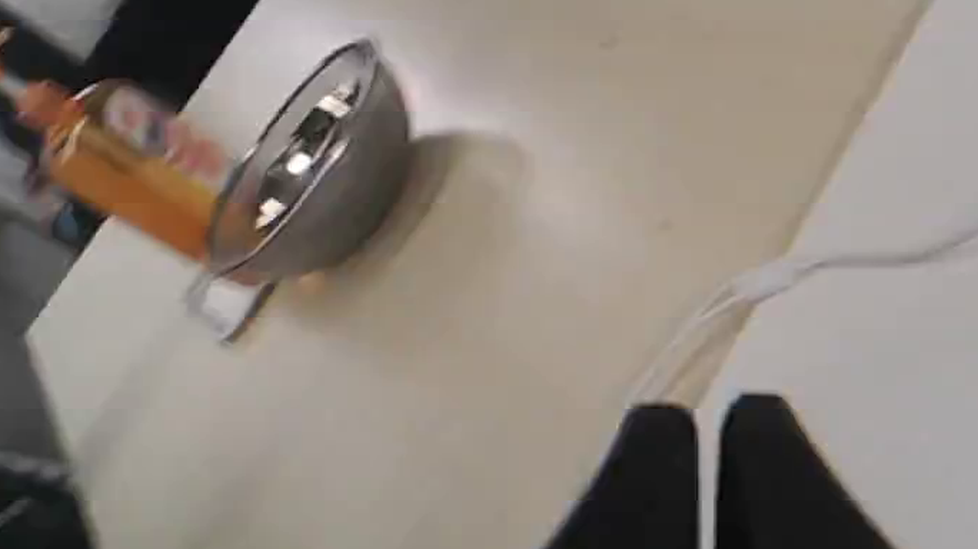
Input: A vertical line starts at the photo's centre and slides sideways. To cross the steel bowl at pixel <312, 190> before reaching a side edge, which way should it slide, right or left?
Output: left
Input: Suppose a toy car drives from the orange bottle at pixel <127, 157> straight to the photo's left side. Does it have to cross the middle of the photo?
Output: no
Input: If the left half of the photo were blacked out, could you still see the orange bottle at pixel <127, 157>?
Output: no
